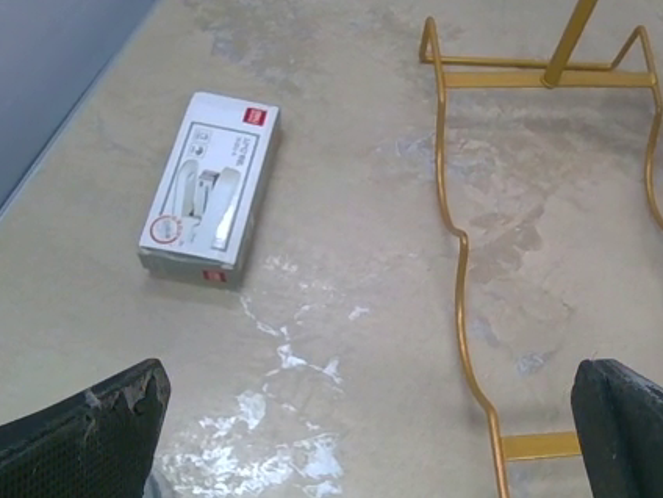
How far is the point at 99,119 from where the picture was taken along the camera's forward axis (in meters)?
0.457

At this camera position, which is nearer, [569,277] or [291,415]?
[291,415]

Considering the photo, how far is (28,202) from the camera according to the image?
0.430 metres

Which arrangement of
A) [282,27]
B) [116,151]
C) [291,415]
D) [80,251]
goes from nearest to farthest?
1. [291,415]
2. [80,251]
3. [116,151]
4. [282,27]

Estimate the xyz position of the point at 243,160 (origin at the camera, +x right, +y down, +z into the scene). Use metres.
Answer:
(-0.050, -0.052, 0.405)

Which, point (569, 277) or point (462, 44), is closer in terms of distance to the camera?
point (569, 277)

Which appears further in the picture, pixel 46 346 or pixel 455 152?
pixel 455 152

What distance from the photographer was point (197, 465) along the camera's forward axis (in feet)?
1.204

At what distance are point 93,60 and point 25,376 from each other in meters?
0.218

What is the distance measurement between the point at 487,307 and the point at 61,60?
319 millimetres

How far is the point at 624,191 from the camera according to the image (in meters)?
0.447

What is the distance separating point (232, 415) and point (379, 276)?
118 millimetres

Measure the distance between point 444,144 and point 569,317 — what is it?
144 millimetres

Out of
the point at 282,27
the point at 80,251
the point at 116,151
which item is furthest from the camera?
the point at 282,27

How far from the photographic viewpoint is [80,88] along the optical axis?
1.557ft

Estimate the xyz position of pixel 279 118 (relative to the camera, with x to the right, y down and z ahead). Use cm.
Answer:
(-3.2, -8.3, 43.7)

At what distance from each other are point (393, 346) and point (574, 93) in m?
0.240

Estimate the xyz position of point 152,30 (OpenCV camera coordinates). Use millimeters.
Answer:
(-122, -151, 489)

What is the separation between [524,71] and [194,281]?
0.898 ft

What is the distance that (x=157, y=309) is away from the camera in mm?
403

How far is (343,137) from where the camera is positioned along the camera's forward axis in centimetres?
45.7

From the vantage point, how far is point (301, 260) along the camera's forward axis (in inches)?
16.46

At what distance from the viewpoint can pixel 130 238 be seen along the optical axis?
1.382 feet
